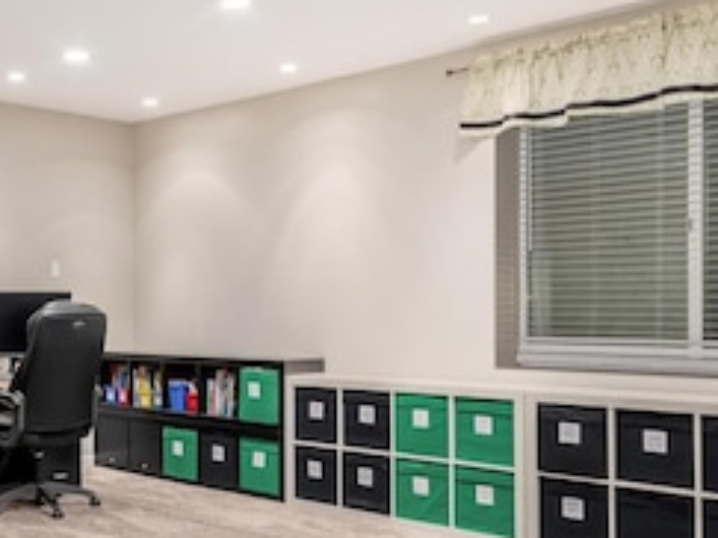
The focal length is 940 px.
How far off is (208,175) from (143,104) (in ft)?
2.29

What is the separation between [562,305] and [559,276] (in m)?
0.16

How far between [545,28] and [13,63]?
296cm

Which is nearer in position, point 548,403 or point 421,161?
point 548,403

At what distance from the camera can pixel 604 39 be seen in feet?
16.9

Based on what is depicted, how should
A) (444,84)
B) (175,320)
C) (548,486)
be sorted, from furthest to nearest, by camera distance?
(175,320), (444,84), (548,486)

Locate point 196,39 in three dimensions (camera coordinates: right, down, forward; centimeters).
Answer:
(-90, -125, 511)

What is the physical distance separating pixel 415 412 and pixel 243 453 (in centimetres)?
124

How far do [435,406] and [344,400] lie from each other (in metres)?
0.59

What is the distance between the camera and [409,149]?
585 centimetres

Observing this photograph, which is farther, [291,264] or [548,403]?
[291,264]

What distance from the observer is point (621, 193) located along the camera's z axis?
5285 mm

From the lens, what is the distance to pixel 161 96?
6.42m

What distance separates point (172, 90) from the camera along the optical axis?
6.27 m

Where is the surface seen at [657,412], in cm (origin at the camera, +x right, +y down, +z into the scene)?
(125, 64, 451)

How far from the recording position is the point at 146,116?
7.13 metres

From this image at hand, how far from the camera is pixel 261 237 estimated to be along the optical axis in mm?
6538

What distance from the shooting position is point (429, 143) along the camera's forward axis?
576cm

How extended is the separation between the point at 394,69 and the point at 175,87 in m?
1.41

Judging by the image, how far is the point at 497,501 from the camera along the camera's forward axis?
494cm

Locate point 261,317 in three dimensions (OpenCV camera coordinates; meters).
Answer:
(-0.69, 0.34, 6.54)

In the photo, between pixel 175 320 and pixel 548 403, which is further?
pixel 175 320

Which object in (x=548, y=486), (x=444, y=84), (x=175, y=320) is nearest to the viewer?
(x=548, y=486)
